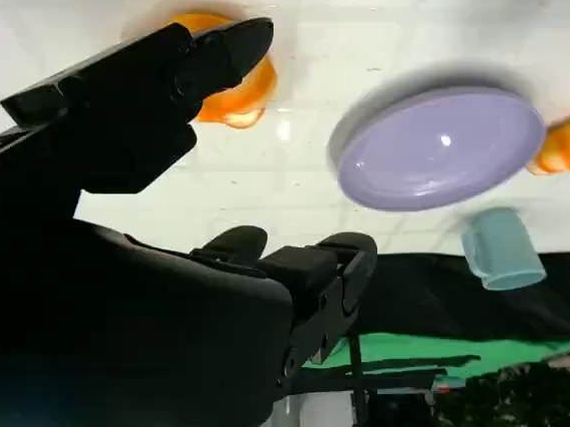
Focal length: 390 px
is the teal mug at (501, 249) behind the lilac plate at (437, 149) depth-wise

yes

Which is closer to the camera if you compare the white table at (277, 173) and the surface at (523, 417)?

the white table at (277, 173)

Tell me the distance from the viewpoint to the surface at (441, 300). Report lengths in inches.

37.8 in

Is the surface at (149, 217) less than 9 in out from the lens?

no

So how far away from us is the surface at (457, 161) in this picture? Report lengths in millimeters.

419 mm

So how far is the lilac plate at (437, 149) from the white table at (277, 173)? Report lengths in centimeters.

17.0 cm

